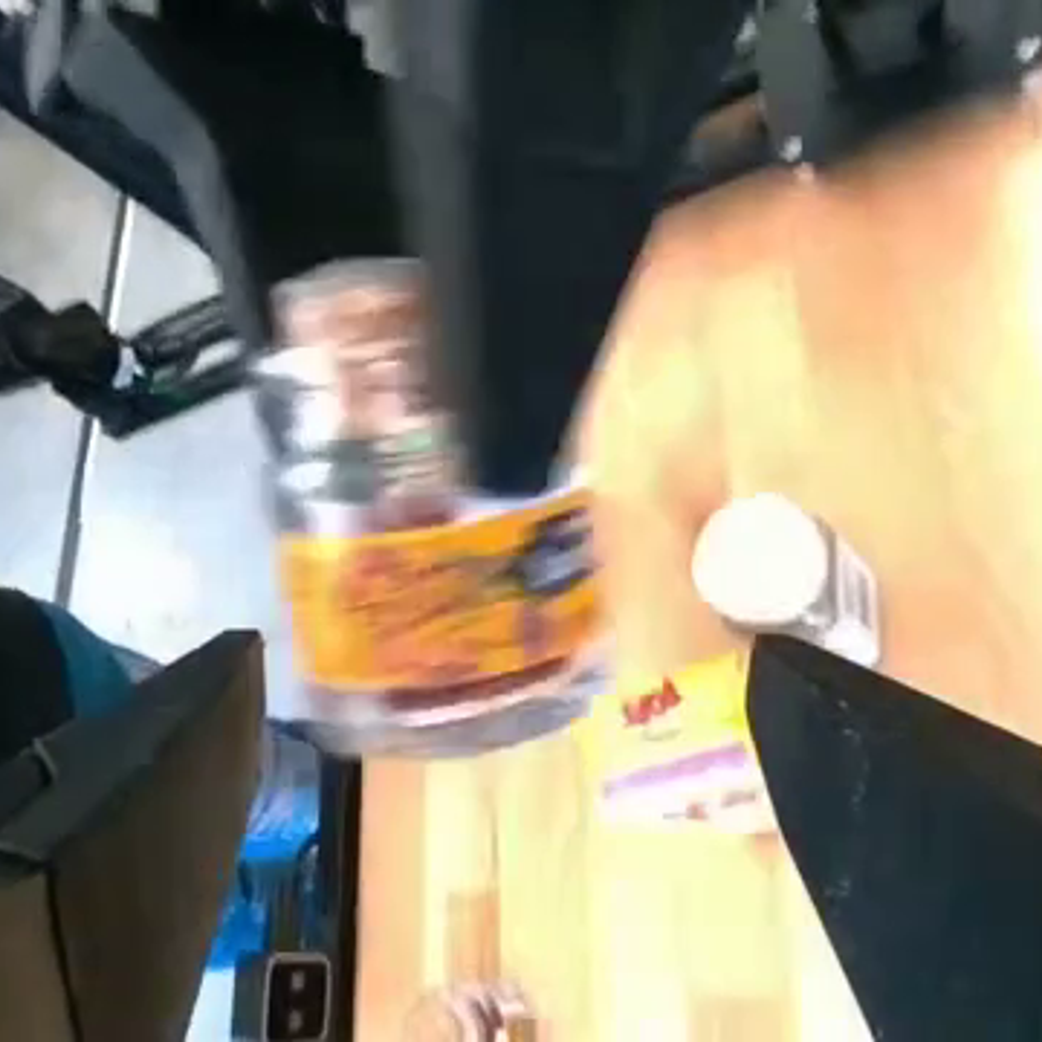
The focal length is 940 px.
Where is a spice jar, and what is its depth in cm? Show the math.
Pixel: (441, 583)
Endpoints: (400, 261), (459, 752)
Apparent size = sqrt((459 - 400)^2 + (752 - 261)^2) = 495 px
Real size: about 5.9 cm
Depth = focal length * real size / apparent size = 940 * 5.9 / 495 = 11.2 cm
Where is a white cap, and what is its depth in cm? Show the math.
Pixel: (762, 548)
Endpoints: (714, 515), (808, 610)
Apparent size = sqrt((808 - 714)^2 + (610 - 515)^2) = 134 px
Real size: about 4.8 cm
Depth = focal length * real size / apparent size = 940 * 4.8 / 134 = 33.7 cm
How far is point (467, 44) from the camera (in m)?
0.088
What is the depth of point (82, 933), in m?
0.063
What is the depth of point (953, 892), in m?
0.072
